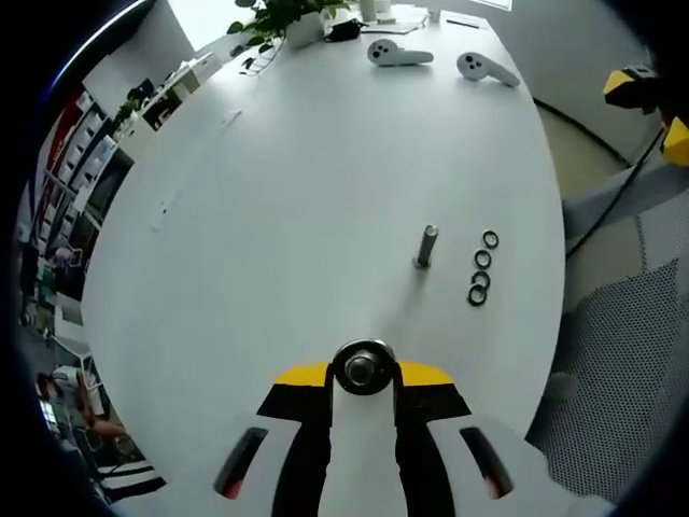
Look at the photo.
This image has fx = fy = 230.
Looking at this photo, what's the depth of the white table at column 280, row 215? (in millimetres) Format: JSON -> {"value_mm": 240}
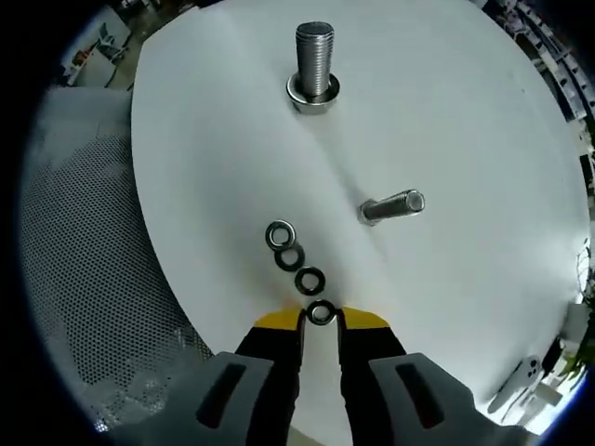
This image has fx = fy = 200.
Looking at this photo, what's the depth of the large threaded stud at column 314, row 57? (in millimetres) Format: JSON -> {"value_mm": 75}
